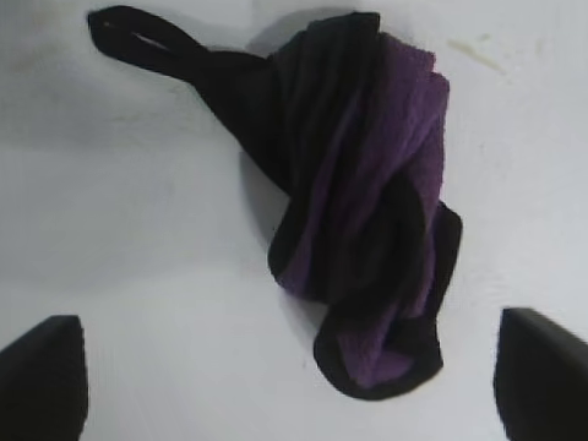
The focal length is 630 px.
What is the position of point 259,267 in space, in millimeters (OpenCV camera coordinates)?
(-12, 17, 220)

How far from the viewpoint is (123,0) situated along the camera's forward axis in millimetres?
210

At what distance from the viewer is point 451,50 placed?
0.699 ft

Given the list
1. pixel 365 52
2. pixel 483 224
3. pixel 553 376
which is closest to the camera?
pixel 553 376

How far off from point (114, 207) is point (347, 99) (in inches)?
3.59

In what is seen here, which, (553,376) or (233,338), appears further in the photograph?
(233,338)

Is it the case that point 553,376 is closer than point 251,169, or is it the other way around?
point 553,376

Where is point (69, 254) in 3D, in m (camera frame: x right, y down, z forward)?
(-0.079, 0.012, 0.219)

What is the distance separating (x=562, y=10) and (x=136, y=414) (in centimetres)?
20.2

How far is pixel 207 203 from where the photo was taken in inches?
8.58

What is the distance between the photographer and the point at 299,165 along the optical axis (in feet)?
0.628

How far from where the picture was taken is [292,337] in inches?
8.79

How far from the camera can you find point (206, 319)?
0.222 metres

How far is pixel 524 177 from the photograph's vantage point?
218 millimetres

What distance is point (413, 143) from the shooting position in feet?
0.609

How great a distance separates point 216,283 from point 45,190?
6.7cm

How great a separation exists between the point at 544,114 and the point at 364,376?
10.8 cm

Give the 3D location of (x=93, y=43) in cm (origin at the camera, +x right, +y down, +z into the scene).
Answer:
(-6.8, -6.0, 21.1)

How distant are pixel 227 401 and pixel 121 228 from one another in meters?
0.071

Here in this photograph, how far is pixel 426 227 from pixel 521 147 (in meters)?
0.056

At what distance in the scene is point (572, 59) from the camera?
8.42 inches

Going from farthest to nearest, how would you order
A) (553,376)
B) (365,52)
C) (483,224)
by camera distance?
1. (483,224)
2. (365,52)
3. (553,376)

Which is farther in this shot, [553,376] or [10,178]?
[10,178]
